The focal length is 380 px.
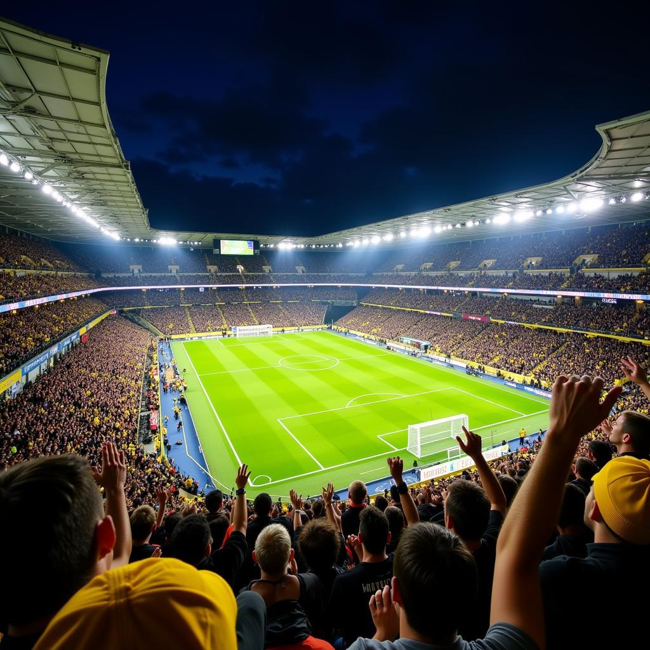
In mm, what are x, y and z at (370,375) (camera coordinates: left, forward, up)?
(-4686, 39625, -5211)

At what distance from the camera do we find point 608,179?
23750 millimetres

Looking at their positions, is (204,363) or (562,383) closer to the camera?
(562,383)

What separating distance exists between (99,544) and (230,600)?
699mm

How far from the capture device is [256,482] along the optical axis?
19844mm

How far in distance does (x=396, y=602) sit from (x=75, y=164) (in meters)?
24.8

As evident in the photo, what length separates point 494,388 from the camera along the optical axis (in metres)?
34.8

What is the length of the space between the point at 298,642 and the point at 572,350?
39.9 m

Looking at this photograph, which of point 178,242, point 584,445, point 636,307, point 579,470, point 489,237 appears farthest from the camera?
point 178,242

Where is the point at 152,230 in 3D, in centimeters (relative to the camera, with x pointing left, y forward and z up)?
(2324, 5175, 1280)

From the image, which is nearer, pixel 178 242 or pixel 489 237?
pixel 489 237

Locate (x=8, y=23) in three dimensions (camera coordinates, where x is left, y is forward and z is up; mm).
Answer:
(8059, 9773, 7671)

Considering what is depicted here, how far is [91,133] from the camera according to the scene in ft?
55.7

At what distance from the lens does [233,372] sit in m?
40.8

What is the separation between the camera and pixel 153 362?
135 ft

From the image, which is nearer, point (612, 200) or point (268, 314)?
point (612, 200)

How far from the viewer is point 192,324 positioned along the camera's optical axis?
204 ft

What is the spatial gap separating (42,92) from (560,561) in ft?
60.1

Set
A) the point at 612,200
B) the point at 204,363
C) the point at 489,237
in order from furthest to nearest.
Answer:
the point at 489,237, the point at 204,363, the point at 612,200

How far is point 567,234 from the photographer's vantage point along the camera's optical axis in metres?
47.7

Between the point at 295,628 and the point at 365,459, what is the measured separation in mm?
20932

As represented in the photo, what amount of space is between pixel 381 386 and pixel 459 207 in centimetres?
1859

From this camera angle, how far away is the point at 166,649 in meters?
1.18
